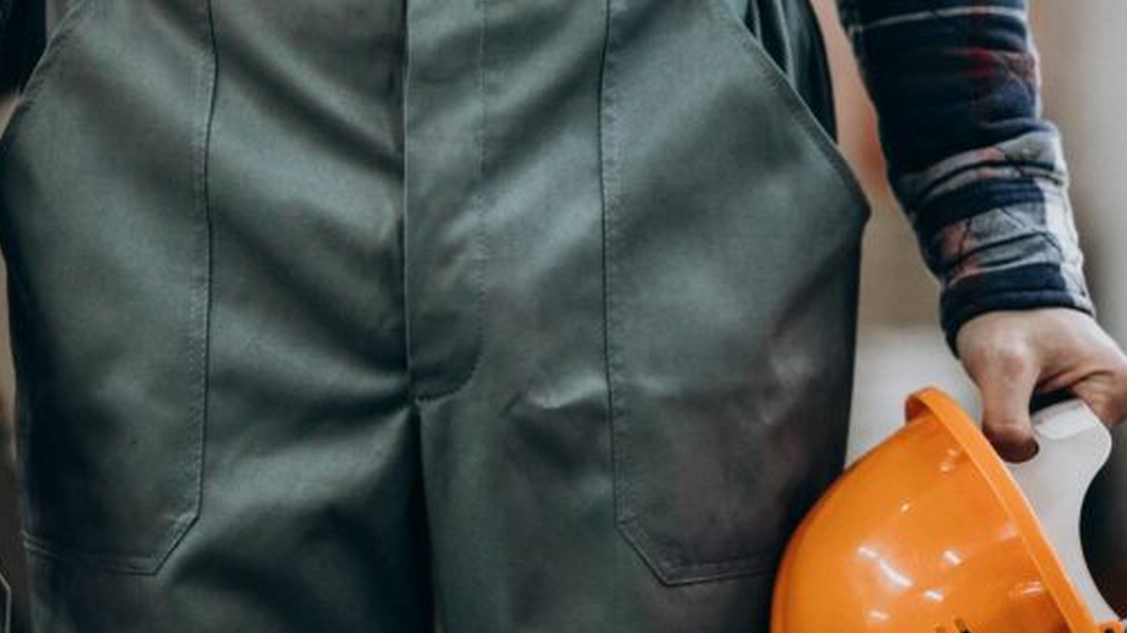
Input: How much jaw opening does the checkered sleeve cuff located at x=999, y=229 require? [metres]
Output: Approximately 0.079 metres
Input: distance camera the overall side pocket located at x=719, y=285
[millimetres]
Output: Approximately 1159 millimetres
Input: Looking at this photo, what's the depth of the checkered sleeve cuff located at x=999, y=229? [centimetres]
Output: Approximately 122.4 centimetres
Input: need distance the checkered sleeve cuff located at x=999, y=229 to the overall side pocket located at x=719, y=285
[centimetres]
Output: Approximately 15.7 centimetres
